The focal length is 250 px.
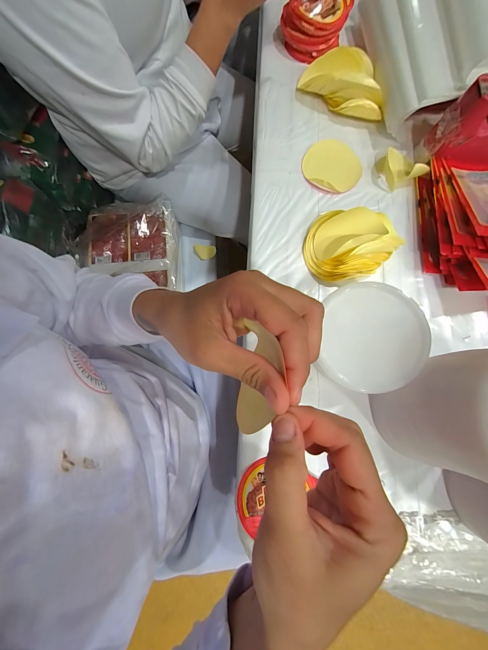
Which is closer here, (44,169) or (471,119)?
(471,119)

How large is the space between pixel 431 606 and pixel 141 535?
1.221ft

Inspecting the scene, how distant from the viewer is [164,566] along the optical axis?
1.245ft

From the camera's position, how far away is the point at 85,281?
28.8 cm

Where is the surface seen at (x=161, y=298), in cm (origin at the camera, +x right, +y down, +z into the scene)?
(-7.0, -2.2, 21.0)

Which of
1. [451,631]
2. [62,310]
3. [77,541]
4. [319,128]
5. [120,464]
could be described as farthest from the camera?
[451,631]

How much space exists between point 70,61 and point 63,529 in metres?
0.488

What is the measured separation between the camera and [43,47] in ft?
0.923

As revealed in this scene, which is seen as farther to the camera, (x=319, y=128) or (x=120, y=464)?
(x=319, y=128)

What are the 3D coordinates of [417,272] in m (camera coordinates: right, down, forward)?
(0.258, -0.078, 0.368)

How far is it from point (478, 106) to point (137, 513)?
24.49 inches

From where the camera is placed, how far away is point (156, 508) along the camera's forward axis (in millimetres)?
274

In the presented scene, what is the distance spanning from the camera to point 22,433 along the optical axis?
0.173 meters

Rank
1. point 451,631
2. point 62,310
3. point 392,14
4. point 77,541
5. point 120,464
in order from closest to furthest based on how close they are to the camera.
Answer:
point 77,541 < point 120,464 < point 62,310 < point 392,14 < point 451,631

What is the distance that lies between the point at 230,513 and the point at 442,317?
441mm

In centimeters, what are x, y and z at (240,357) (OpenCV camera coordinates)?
(-0.3, 2.1, 16.0)

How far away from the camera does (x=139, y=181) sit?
55.1 cm

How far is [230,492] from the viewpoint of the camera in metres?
0.404

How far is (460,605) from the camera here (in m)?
0.322

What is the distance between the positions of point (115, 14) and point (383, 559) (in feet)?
2.040

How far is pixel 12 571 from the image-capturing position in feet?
0.502

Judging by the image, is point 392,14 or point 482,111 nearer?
point 482,111

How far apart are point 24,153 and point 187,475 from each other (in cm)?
62.4
